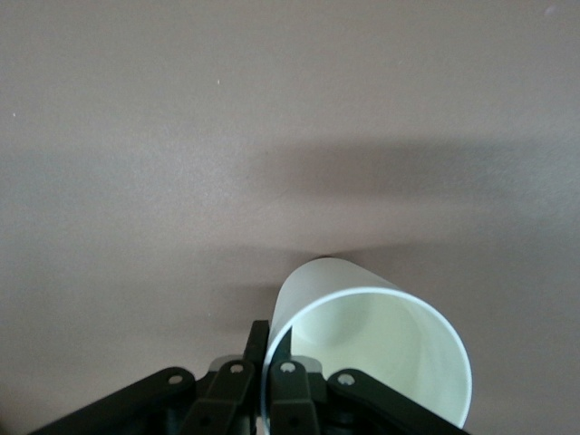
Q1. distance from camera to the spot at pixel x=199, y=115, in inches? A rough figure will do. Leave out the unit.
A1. 8

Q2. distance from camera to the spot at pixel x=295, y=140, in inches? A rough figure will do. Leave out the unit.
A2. 8

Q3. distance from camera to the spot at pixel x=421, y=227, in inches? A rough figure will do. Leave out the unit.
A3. 8

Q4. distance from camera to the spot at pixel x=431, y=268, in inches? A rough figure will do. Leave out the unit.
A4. 8

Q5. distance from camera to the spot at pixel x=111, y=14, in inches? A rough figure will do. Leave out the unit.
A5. 8

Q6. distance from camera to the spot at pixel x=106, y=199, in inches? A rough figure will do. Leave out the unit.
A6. 8

